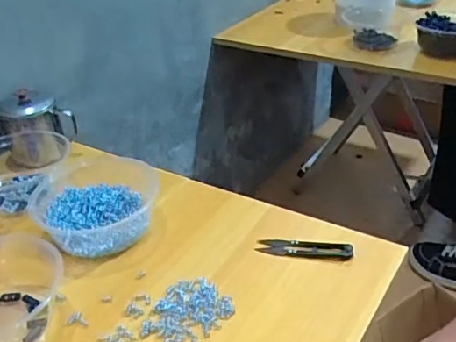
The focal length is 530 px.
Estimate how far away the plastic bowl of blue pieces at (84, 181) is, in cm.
63.2
